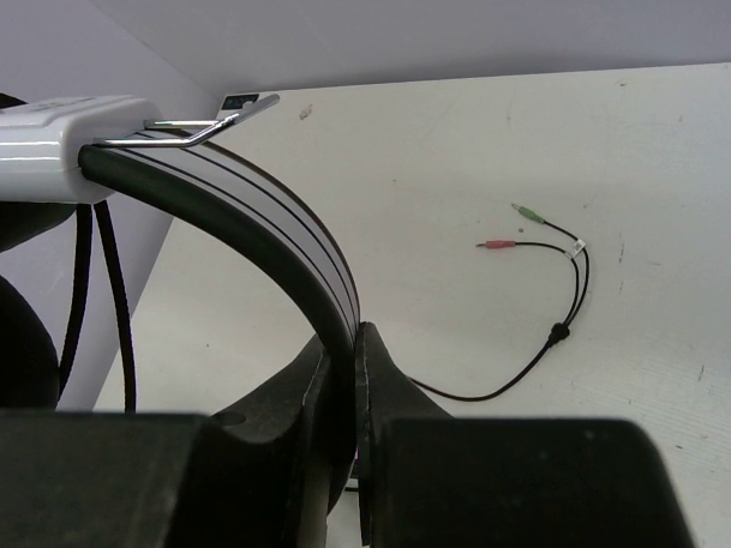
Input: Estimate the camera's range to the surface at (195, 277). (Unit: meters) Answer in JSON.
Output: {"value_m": 0.864}
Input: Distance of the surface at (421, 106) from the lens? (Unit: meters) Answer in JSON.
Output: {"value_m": 0.701}
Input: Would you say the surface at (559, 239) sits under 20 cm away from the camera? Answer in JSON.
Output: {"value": false}
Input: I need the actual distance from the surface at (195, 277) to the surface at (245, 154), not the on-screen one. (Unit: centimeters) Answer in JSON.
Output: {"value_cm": 25.4}
